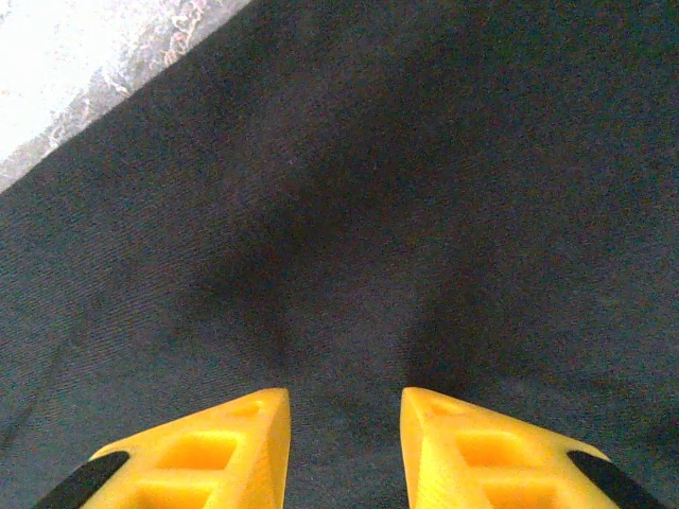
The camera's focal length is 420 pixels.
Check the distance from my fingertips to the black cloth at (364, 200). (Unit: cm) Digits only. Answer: 4.6
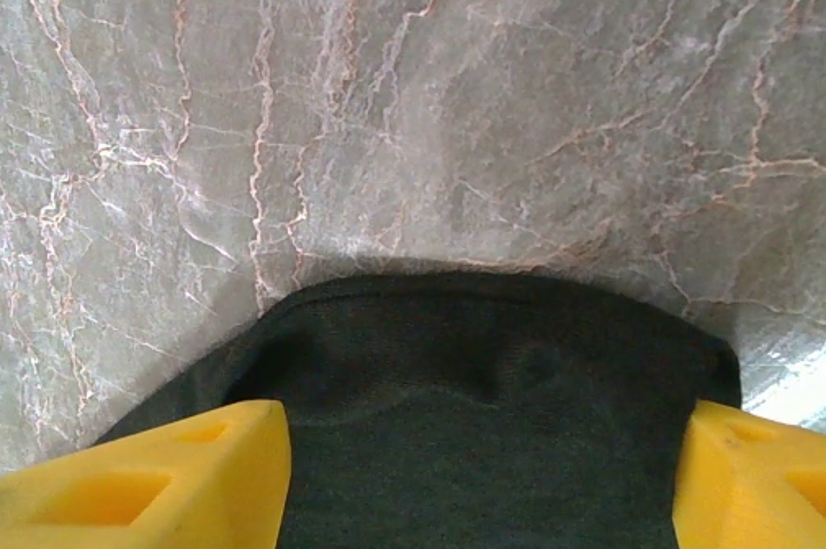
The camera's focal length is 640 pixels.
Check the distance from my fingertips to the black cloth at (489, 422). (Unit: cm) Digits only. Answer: 2.3
